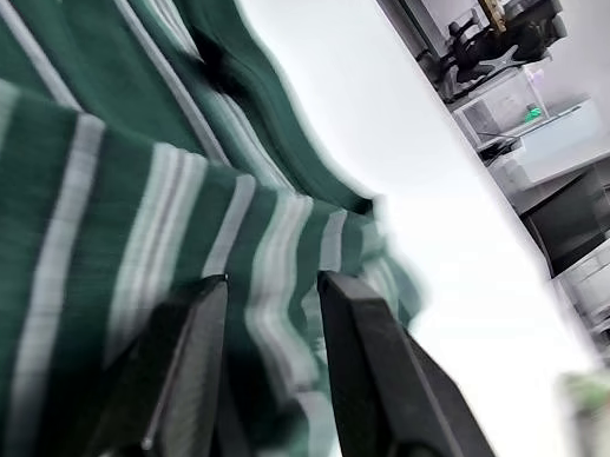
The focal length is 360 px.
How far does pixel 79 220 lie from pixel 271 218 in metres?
0.06

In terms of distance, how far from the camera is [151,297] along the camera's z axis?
0.291 feet

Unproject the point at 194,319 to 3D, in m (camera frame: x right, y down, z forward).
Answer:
(-0.022, 0.018, 0.068)

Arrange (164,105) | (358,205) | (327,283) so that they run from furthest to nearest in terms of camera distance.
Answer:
(358,205) > (164,105) > (327,283)

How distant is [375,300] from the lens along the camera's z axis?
0.244ft

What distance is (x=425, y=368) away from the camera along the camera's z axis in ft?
0.21

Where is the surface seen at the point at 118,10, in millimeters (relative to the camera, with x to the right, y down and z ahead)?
(-67, -79, 128)

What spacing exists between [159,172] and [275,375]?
0.07 m

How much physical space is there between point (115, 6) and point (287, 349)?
13.5 centimetres

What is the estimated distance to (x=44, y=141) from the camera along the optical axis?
7.8 centimetres

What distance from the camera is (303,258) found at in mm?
135

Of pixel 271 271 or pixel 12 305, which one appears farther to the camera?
pixel 271 271

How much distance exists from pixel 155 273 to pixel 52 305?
0.92 inches

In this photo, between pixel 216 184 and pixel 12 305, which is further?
pixel 216 184

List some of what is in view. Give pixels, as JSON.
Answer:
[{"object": "striped cloth", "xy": [54, 227]}]

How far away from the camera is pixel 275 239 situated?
125 millimetres

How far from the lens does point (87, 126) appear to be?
85 millimetres

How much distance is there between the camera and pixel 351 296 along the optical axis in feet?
0.25
